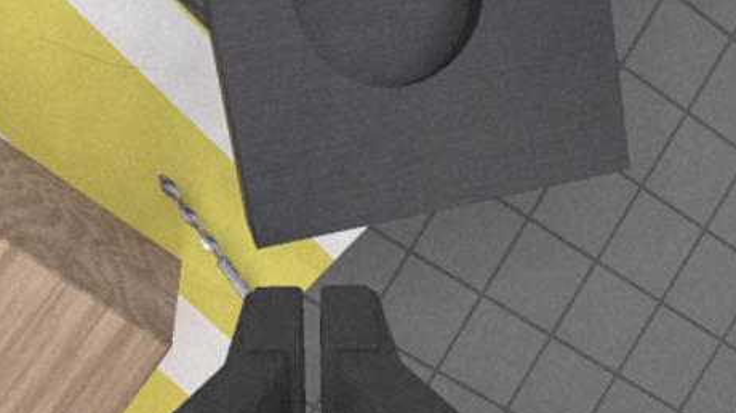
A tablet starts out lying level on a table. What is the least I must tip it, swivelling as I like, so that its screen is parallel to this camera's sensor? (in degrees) Roughly 16 deg.
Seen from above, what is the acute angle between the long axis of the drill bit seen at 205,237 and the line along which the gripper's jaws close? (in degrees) Roughly 57 deg.
